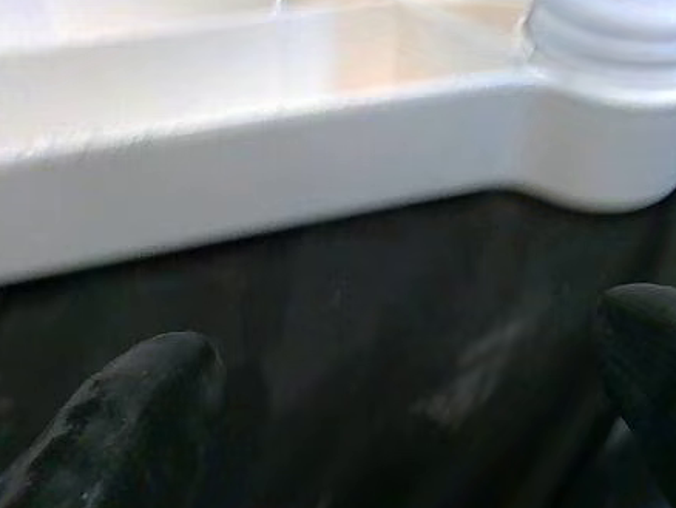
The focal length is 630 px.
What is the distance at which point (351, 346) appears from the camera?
136mm

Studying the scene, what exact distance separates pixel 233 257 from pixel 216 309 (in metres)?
0.02

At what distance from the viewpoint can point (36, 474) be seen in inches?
2.45

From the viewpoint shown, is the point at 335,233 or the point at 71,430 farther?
the point at 335,233

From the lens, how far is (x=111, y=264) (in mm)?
153

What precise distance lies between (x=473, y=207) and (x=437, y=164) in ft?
0.06

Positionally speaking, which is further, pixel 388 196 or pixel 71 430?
pixel 388 196

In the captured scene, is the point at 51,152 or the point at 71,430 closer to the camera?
the point at 71,430

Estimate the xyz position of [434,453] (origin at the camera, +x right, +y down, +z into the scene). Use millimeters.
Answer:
(18, 38, 118)

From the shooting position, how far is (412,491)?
114mm

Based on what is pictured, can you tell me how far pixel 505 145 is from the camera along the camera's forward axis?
0.16 metres

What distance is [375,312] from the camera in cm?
14.3

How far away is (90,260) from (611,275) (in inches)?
4.95

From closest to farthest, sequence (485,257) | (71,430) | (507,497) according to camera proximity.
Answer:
1. (71,430)
2. (507,497)
3. (485,257)

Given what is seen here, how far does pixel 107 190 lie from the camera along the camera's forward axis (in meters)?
0.14

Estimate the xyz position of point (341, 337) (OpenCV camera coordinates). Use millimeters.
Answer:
(1, 18, 138)

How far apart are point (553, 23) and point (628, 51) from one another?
0.060 feet

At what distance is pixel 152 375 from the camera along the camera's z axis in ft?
0.26

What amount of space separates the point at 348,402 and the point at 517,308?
0.05 meters

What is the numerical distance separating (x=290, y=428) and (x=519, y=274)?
6.8 centimetres

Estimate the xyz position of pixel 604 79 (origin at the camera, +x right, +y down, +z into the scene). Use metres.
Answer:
(0.062, -0.041, 0.145)

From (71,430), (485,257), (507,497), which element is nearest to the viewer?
(71,430)

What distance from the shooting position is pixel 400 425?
0.12 meters
